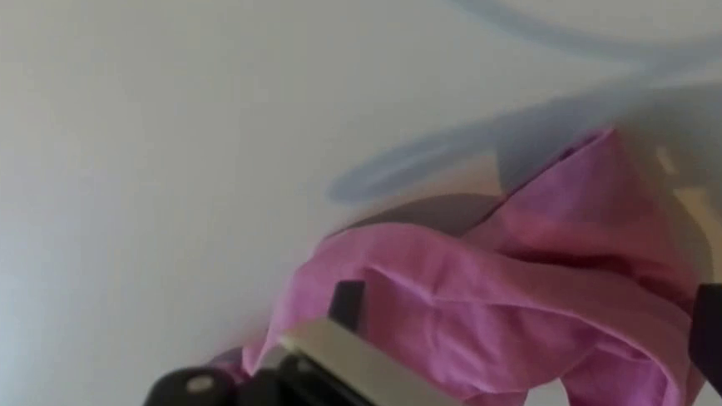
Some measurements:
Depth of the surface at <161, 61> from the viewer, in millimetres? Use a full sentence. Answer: The surface at <161, 61> sits 233 millimetres from the camera.
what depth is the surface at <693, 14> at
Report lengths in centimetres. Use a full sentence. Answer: The z-distance from the camera to the surface at <693, 14> is 18.9 centimetres.
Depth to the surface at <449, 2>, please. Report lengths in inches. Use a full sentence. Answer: Relative to the camera, the surface at <449, 2> sits at a depth of 7.9 inches.
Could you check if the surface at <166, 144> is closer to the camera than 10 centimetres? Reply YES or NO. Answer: NO
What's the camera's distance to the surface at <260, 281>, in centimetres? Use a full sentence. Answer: In this image, the depth of the surface at <260, 281> is roughly 29.6 centimetres.
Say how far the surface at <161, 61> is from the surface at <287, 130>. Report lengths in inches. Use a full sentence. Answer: Measured in 3D, the distance from the surface at <161, 61> to the surface at <287, 130> is 2.0 inches.
